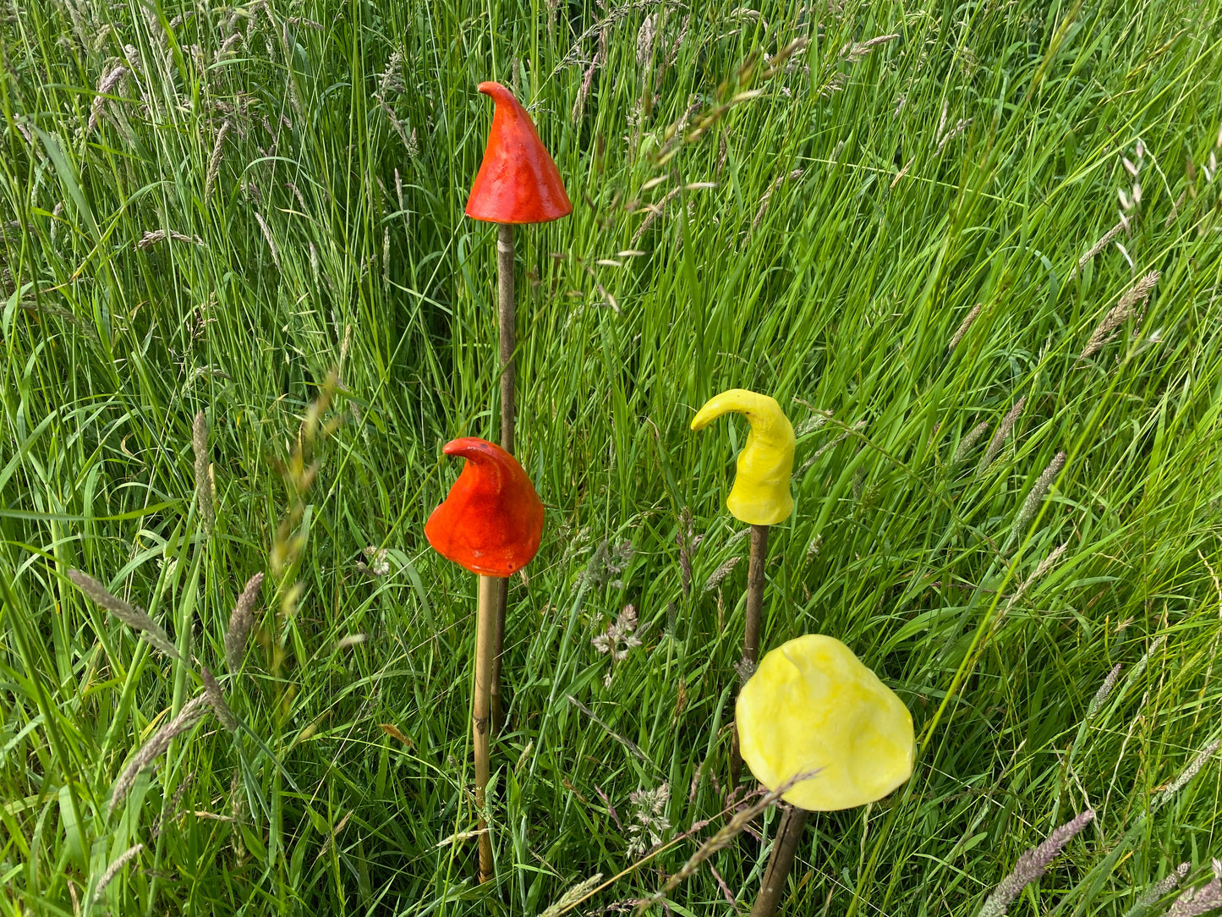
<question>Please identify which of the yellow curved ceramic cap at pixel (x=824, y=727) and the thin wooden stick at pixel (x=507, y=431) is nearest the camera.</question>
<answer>Comparing how far the yellow curved ceramic cap at pixel (x=824, y=727) and the thin wooden stick at pixel (x=507, y=431) are from the camera, the nearer is the yellow curved ceramic cap.</answer>
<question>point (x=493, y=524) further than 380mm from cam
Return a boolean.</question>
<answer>true</answer>
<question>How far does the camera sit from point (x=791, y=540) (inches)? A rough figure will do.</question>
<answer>From the lens, point (x=791, y=540) is about 38in away.</answer>
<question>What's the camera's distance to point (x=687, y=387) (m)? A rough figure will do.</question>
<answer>Point (x=687, y=387) has a depth from the camera of 1.00m.</answer>
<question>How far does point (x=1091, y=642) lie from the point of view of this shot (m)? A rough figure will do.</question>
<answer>Relative to the camera, point (x=1091, y=642) sits at a depth of 0.97m.</answer>
